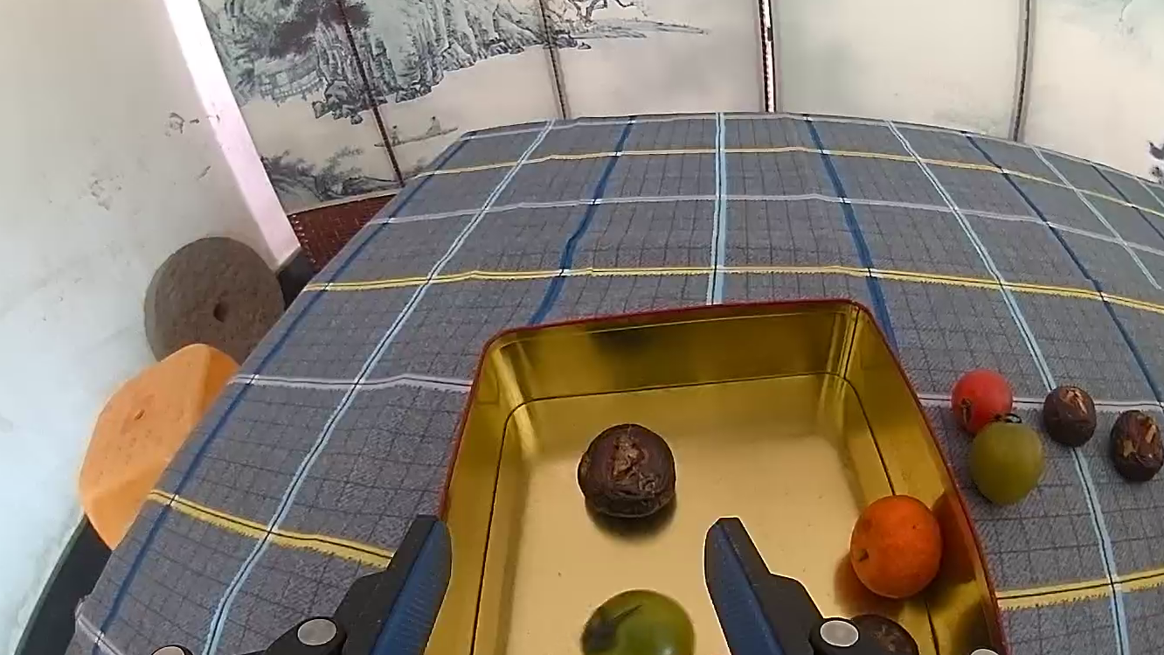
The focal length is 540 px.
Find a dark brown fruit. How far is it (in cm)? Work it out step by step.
Position in the image: (627, 463)
Edges: (578, 470), (674, 470)
Size in the image = 674 - 578 = 96 px
Physical size ≈ 3.9 cm
Distance from the camera = focal length · physical size / size in the image = 540 · 3.9 / 96 = 21.9 cm
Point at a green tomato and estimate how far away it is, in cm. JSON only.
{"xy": [638, 640], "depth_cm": 15.0}
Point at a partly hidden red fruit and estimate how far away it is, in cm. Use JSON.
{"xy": [982, 395], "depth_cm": 19.5}
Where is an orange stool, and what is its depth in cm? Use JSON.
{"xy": [147, 419], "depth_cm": 61.7}
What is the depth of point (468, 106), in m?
1.151
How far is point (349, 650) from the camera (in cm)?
7.1
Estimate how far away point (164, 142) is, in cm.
110.1
